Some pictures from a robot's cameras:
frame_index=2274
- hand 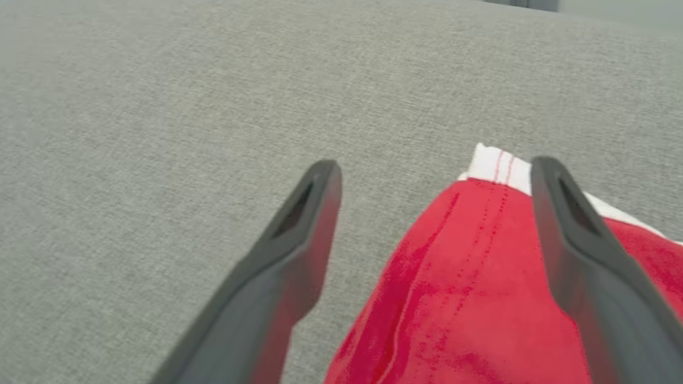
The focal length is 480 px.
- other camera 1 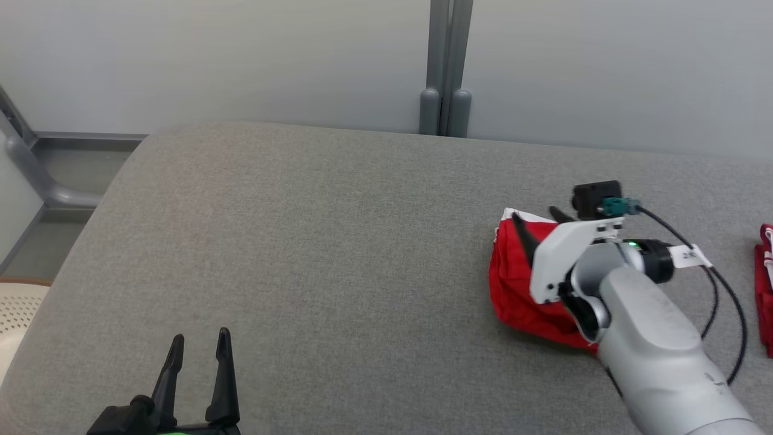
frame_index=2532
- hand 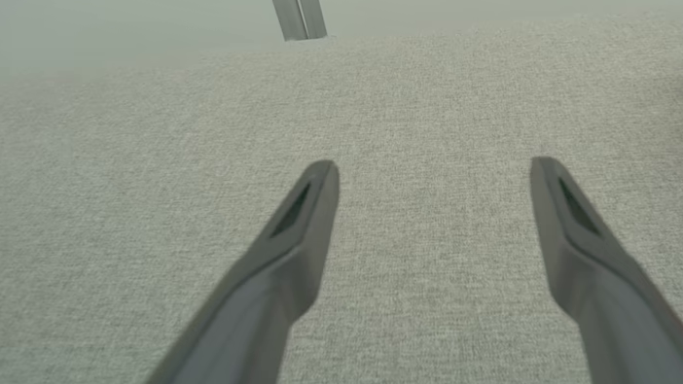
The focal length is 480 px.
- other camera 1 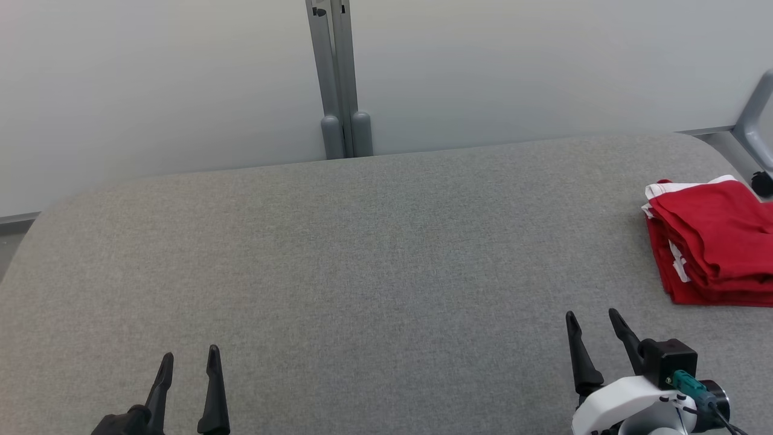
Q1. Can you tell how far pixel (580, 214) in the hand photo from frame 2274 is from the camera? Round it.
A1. Approximately 3 in.

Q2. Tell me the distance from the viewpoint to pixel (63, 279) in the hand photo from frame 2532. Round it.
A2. I'd say 10 in.

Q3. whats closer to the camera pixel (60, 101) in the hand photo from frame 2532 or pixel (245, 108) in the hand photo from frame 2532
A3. Pretty sure it's pixel (245, 108) in the hand photo from frame 2532.

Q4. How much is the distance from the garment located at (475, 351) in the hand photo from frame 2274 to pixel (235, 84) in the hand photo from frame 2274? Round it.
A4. Roughly 10 in.

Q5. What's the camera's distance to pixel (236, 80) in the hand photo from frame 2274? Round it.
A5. Looks like 13 in.

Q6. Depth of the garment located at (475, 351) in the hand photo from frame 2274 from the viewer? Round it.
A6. It's 6 in away.

